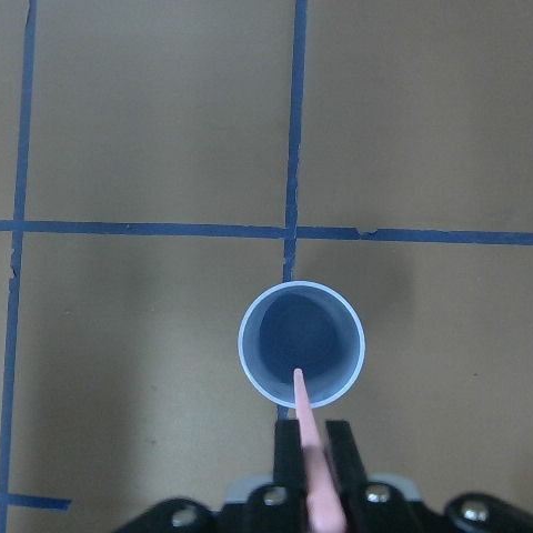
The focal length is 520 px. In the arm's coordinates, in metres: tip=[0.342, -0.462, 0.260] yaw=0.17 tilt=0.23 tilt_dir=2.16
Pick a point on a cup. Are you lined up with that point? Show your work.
Cup: at (301, 327)
Spot straight below the gripper: (320, 377)
Offset right in the picture ≈ -0.015 m
Offset up in the picture ≈ 0.035 m
Picture right, in the arm's axes = (cos(yaw), sin(yaw)) = (cos(0.17), sin(0.17)) = (0.986, 0.169)
Picture up, in the arm's axes = (-sin(yaw), cos(yaw)) = (-0.169, 0.986)
Move = offset right × picture right + offset up × picture up = -0.015 × (0.986, 0.169) + 0.035 × (-0.169, 0.986) = (-0.021, 0.032) m
New position = tip + move = (0.342, -0.462) + (-0.021, 0.032) = (0.321, -0.430) m
Distance to move = √((-0.021)² + 0.032²) = 0.038 m
Lined up (within 0.02 m)? 0.038 ≥ 0.02, so no
